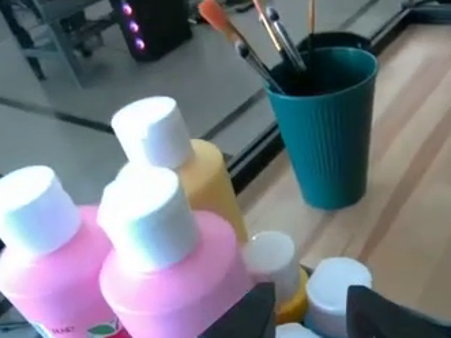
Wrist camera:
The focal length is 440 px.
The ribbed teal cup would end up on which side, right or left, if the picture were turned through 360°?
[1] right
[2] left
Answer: [1]
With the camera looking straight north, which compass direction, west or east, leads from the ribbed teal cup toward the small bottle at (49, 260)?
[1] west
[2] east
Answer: [1]
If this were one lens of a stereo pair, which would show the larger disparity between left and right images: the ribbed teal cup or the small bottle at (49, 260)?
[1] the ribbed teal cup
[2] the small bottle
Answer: [2]
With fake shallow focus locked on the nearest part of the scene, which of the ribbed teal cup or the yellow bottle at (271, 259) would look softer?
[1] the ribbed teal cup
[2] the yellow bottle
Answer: [1]
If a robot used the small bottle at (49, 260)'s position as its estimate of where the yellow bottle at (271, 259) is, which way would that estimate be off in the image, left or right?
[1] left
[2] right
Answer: [1]
